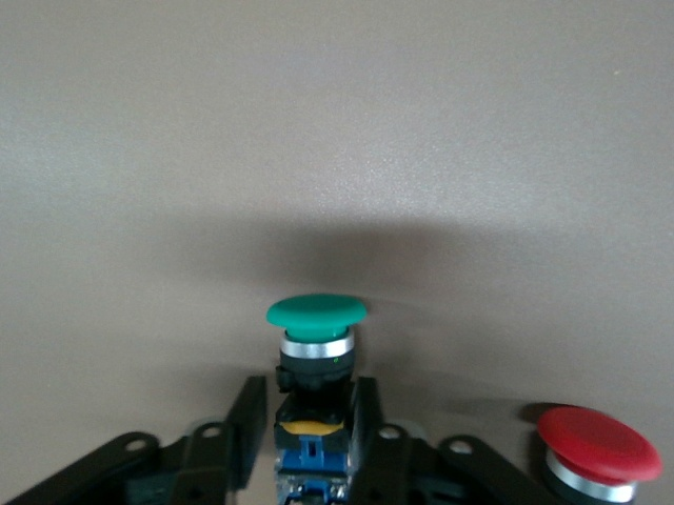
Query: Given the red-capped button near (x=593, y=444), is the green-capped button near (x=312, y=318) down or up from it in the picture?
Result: Up.
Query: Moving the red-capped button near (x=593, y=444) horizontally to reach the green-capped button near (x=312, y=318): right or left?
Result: Left.
